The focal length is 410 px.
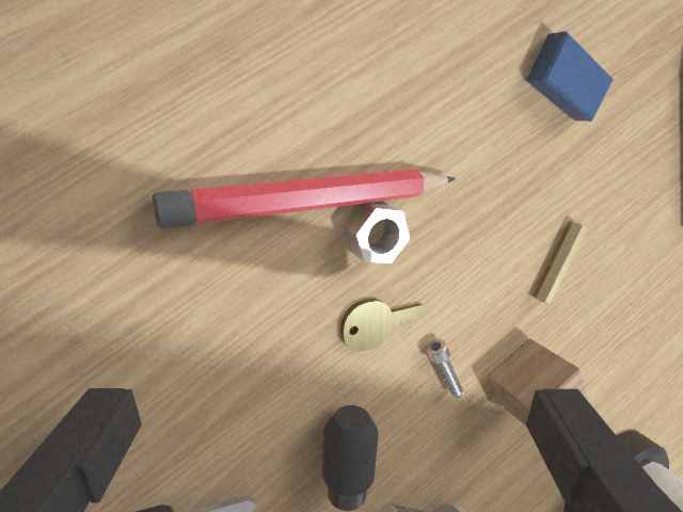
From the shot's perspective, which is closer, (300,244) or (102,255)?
(102,255)

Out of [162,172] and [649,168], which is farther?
[649,168]

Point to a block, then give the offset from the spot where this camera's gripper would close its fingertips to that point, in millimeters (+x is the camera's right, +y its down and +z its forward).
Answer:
[569,77], offset (88, -109, 42)

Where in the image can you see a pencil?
(288, 196)

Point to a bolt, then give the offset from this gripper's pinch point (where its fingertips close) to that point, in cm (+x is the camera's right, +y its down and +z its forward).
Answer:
(442, 357), offset (4.6, 0.3, 6.4)

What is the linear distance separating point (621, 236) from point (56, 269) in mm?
254

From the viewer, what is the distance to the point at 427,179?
0.144 meters

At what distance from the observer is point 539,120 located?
169 millimetres

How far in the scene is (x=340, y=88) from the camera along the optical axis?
129 millimetres

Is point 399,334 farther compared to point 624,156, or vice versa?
point 624,156

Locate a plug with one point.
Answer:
[349,457]

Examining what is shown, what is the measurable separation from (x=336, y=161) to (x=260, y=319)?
61 millimetres

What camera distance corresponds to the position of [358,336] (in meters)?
0.161

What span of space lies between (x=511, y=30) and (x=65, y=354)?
184 mm

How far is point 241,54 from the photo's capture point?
4.50 inches

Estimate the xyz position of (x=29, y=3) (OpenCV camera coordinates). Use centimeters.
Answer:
(-7.1, -5.7, 9.3)

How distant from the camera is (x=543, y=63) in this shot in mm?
153

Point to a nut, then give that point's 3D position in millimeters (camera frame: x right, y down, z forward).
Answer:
[386,241], at (17, -5, 150)

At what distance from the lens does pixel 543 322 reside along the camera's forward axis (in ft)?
0.708

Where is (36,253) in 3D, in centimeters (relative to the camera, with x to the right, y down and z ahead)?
(-8.1, -0.1, 10.9)

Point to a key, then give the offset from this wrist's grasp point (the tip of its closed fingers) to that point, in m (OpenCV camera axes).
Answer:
(375, 322), offset (0.015, -0.015, 0.050)

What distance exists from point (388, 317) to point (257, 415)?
6.3 centimetres

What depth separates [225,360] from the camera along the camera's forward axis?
14.3 centimetres
